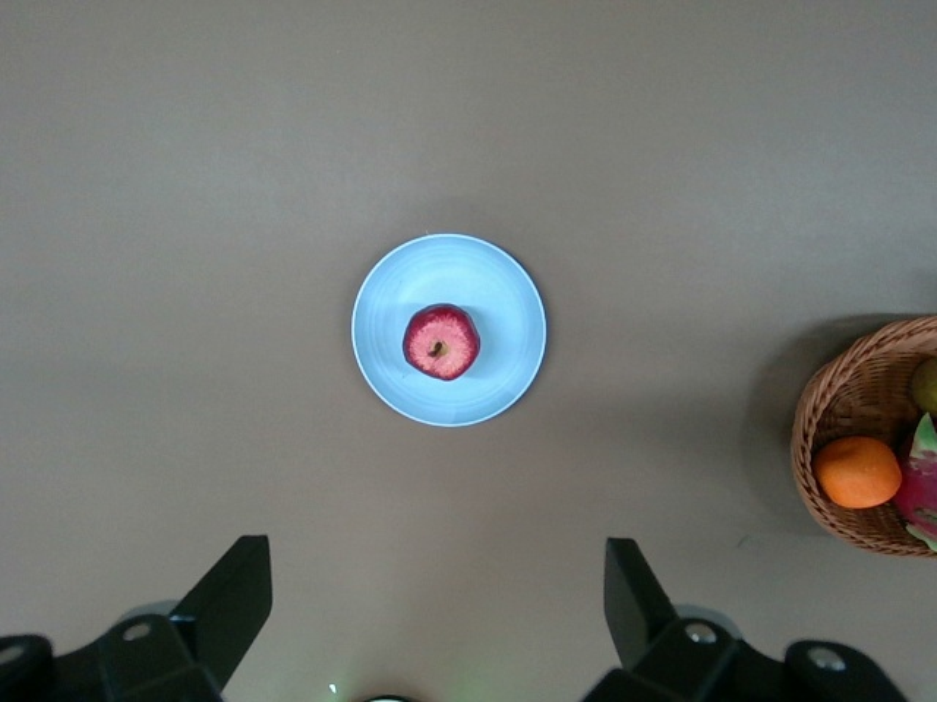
> position of the dark red apple wrt camera, x forward, y right, z down, units cm?
(52.1, -2.9, -1.9)
